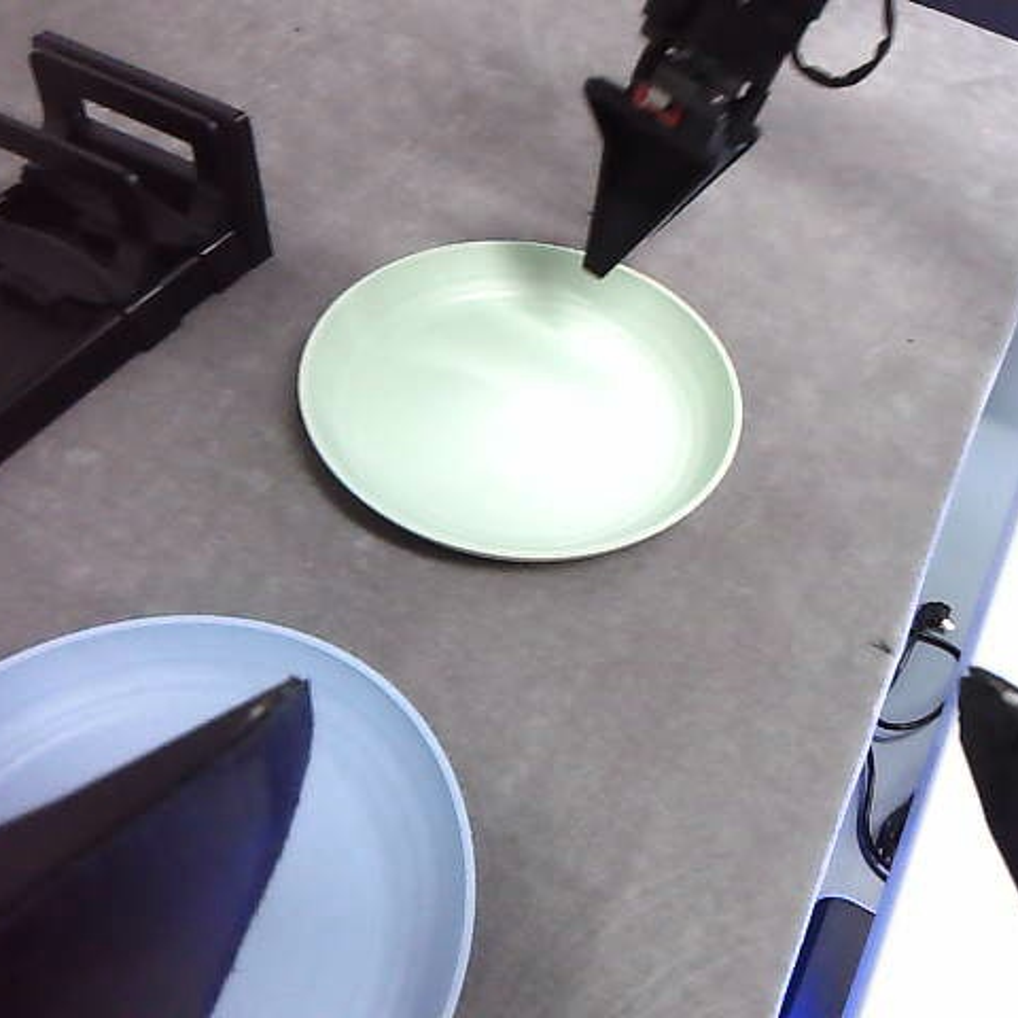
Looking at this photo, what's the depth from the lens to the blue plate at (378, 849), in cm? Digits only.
32.2
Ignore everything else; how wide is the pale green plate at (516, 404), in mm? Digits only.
204
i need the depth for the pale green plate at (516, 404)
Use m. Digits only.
0.460
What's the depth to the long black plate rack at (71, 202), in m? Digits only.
0.463
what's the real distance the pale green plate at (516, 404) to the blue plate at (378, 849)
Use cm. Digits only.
21.7
